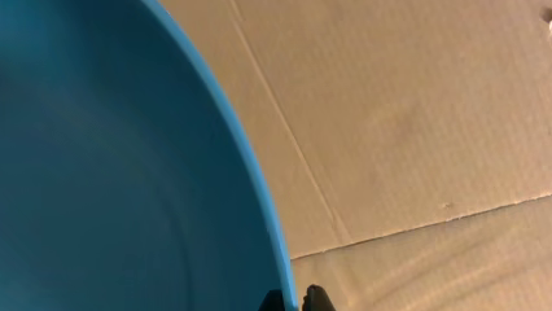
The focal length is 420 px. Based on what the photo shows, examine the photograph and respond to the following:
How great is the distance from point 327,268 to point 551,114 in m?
0.213

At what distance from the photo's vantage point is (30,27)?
0.400 ft

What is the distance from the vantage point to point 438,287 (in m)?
0.337

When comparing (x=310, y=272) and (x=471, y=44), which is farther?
(x=310, y=272)

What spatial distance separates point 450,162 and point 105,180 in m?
0.247

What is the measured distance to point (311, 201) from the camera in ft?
1.170

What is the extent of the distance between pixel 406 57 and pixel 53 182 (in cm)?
23.5

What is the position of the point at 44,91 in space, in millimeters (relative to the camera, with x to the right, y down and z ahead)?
(-69, -19, 127)

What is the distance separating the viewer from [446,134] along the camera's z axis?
29.4 centimetres

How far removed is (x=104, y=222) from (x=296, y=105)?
22.4 cm

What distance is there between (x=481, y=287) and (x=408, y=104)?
157 mm

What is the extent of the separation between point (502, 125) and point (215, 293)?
237 mm

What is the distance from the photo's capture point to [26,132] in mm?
129

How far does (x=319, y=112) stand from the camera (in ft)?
1.073

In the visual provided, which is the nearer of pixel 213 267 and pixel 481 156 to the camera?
pixel 213 267

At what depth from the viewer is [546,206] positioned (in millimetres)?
284

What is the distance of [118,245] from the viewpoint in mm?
127

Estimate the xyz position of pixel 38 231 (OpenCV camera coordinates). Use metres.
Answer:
(-0.074, 0.024, 0.131)

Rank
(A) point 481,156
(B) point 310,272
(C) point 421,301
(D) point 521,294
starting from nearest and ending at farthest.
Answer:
1. (A) point 481,156
2. (D) point 521,294
3. (C) point 421,301
4. (B) point 310,272

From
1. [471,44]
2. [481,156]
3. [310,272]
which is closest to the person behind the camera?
[471,44]

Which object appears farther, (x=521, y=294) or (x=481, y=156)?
(x=521, y=294)

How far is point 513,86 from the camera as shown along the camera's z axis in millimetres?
266

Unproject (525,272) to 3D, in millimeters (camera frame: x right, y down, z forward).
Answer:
(187, 88, 305)
